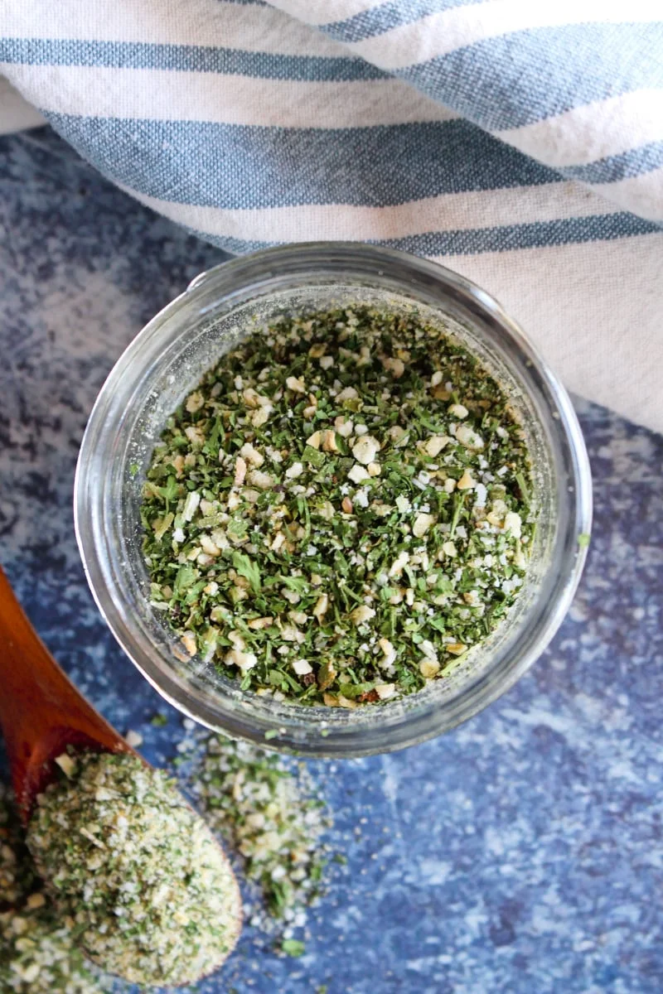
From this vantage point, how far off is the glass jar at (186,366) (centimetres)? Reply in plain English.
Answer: The glass jar at (186,366) lies at roughly 26.6 cm from the camera.
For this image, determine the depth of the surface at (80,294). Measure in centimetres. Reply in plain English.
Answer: The camera sees the surface at (80,294) at a depth of 28.9 cm.
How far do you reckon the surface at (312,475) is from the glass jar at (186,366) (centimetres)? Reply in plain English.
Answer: The segment joining the surface at (312,475) and the glass jar at (186,366) has a length of 3.0 cm.
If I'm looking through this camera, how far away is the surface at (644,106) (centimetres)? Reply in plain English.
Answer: In this image, the depth of the surface at (644,106) is roughly 24.5 cm.
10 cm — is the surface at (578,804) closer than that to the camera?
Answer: no
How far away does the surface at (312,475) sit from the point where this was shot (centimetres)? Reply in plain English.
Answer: From the lens, the surface at (312,475) is about 25.3 cm away.
